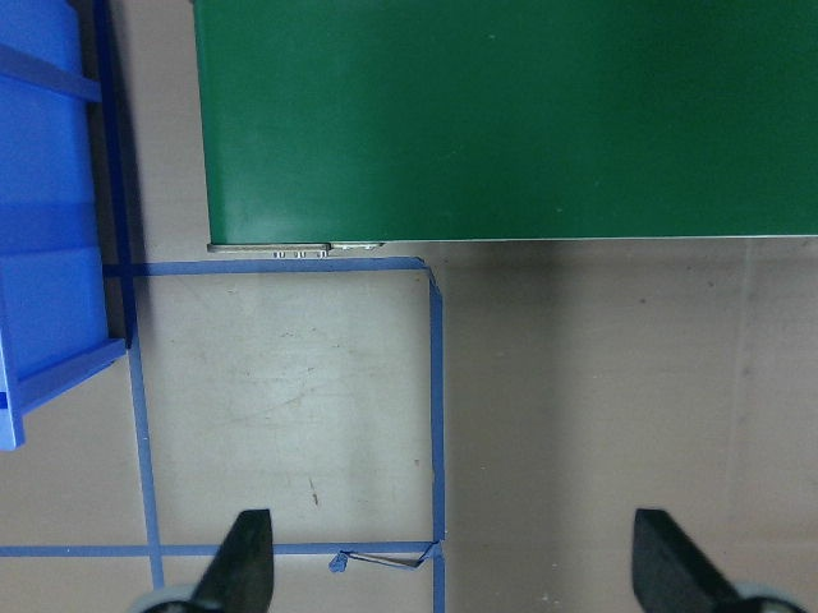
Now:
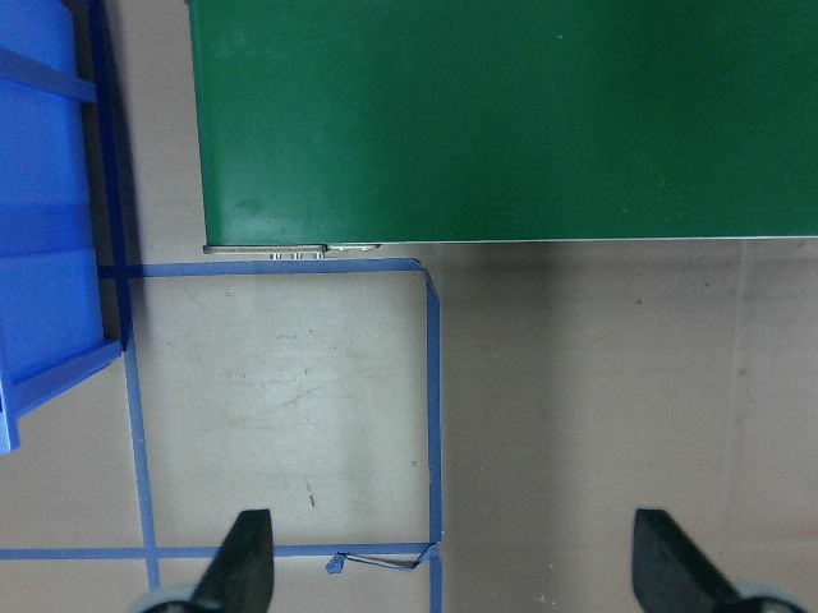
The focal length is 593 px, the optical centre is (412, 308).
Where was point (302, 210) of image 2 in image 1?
[305, 208]
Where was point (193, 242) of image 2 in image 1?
[197, 240]
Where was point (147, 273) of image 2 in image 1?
[151, 272]
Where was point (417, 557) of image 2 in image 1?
[420, 556]
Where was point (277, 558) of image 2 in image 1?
[280, 557]
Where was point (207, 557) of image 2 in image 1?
[210, 555]
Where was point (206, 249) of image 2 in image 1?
[210, 248]
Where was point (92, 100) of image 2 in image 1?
[97, 99]
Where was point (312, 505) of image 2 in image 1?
[315, 503]
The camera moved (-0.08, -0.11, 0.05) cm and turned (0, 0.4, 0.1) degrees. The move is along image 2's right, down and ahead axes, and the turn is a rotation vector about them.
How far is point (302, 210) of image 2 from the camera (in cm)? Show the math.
Match in image 1: (305, 208)
Lens distortion: small
Without the rotation = (305, 208) rotated by (0, -0.4, -0.1) degrees = (301, 208)
Parallax in y = 208 - 210 = -2 px, too small to triangulate
Depth by eye ≈ 38.1 cm
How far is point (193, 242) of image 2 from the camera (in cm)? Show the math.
Match in image 1: (197, 240)
Lens distortion: small
Without the rotation = (197, 240) rotated by (0, -0.4, -0.1) degrees = (192, 240)
Parallax in y = 240 - 242 = -2 px, too small to triangulate
Depth by eye ≈ 45.3 cm
